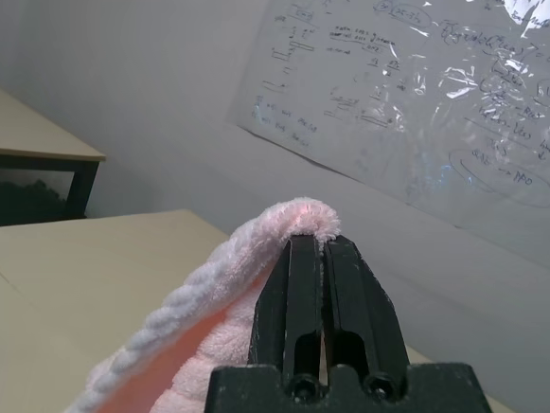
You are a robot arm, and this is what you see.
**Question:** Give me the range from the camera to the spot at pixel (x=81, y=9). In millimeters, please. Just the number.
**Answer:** 1806

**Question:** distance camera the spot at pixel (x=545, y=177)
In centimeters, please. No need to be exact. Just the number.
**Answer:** 105

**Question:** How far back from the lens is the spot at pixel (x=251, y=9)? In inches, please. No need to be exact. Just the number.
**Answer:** 56

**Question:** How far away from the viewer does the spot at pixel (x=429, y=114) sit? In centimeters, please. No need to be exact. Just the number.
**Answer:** 117

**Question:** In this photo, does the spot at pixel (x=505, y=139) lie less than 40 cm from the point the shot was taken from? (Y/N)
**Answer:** N.

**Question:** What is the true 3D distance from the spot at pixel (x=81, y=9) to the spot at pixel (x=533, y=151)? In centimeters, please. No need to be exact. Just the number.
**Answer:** 202

